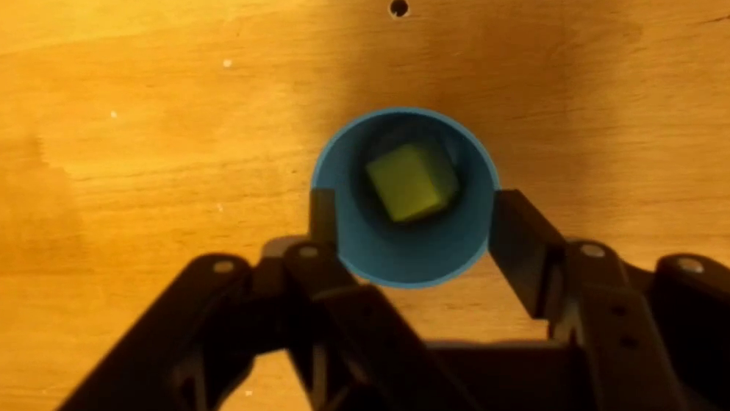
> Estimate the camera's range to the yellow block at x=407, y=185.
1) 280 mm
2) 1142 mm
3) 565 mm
1
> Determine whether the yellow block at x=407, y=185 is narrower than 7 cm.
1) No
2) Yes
2
